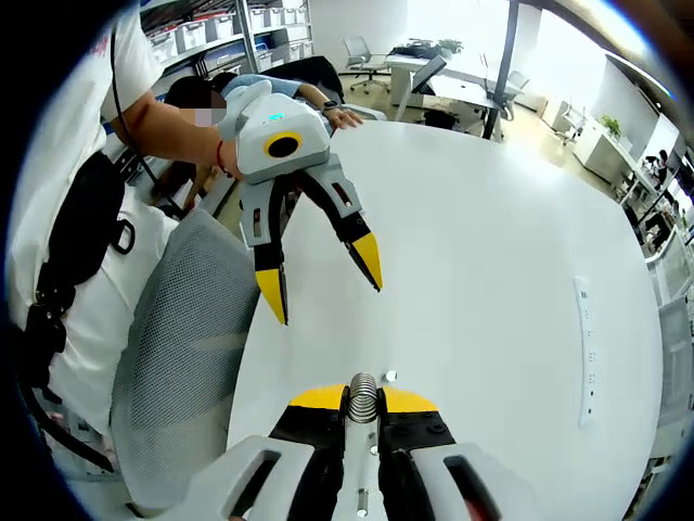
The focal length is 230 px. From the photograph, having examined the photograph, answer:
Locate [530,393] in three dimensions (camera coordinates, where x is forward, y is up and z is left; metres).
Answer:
(0.235, -0.170, -0.256)

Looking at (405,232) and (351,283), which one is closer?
(351,283)

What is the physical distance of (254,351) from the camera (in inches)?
11.30

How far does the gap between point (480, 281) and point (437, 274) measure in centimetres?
7.3

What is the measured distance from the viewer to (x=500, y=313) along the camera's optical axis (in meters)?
0.295

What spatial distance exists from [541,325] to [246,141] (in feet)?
1.441

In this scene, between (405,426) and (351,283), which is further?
(351,283)

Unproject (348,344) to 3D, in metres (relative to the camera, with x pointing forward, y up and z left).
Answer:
(0.289, -0.087, 0.011)

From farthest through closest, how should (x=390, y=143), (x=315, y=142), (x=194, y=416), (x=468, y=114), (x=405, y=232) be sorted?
(x=468, y=114) > (x=390, y=143) > (x=405, y=232) > (x=194, y=416) > (x=315, y=142)

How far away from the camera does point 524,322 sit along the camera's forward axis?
28.5 centimetres

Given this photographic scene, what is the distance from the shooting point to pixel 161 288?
0.213 meters

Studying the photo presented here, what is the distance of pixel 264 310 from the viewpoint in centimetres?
31.3

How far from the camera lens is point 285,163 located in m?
0.160

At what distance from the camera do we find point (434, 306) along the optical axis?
1.007 feet

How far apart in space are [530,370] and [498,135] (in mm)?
1929

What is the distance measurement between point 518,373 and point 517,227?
0.906 feet

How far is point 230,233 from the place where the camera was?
298 millimetres

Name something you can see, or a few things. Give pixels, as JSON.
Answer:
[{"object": "grey mesh chair", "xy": [174, 358]}]
